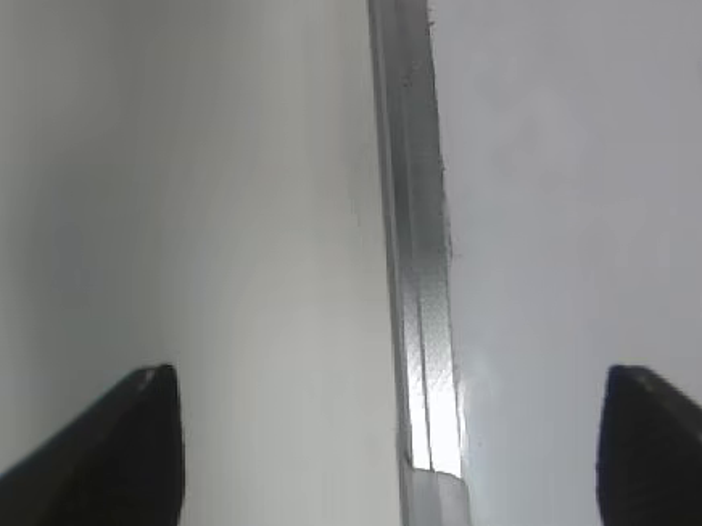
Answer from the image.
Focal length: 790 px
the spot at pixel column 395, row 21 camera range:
0.264 m.
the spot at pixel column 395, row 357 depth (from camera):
0.270 m.
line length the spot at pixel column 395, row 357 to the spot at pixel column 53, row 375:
0.113 m.
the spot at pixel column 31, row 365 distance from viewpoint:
0.266 m.
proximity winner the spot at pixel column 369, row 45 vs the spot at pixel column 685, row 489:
The spot at pixel column 685, row 489.
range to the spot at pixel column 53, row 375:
0.266 m.
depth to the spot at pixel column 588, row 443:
0.268 m.
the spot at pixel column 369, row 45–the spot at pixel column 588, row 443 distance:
0.153 m.
